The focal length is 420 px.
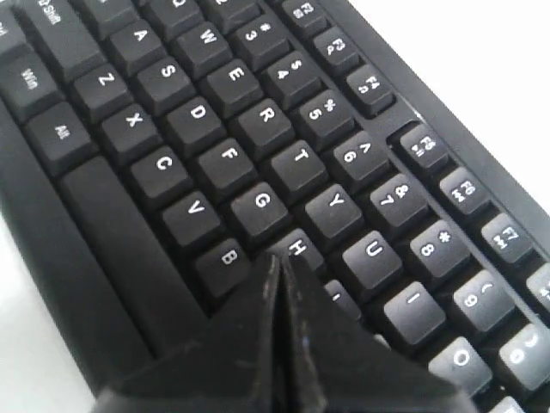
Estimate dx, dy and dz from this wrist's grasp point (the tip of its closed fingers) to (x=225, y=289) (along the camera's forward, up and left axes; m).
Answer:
(0.006, 0.004, 0.016)

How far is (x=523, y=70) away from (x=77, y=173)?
0.588ft

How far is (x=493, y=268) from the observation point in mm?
130

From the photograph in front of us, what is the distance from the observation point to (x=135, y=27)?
0.501ft

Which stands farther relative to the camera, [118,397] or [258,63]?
[258,63]

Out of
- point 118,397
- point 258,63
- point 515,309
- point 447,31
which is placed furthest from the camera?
point 447,31

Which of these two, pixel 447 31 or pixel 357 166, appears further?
pixel 447 31

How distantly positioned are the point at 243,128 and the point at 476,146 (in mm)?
79

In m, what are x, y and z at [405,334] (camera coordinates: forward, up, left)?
(0.121, -0.041, -0.037)

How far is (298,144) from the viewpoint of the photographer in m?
0.139

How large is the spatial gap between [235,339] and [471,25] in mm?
175

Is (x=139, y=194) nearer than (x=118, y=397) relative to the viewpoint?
No

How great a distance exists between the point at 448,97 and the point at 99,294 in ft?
0.487

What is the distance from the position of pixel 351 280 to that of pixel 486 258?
4.3 cm

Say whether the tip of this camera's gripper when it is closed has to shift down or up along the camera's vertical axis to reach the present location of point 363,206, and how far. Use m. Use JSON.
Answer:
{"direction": "up", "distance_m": 0.028}

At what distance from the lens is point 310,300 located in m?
0.088

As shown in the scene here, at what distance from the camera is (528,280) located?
12.6 cm

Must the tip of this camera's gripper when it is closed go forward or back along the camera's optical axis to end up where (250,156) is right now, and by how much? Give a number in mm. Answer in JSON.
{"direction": "forward", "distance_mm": 21}

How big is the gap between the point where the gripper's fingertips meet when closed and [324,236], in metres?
0.026

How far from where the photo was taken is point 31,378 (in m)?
0.134

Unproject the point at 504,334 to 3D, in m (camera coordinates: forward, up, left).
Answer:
(0.123, -0.042, -0.066)

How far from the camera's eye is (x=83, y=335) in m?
0.126

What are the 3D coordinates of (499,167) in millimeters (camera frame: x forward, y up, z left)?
(142, 7, -75)

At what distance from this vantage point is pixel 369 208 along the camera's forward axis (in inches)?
5.29

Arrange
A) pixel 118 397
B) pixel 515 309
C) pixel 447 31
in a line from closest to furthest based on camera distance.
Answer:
pixel 118 397
pixel 515 309
pixel 447 31

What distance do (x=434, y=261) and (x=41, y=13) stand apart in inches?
6.25

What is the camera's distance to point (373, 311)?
126mm
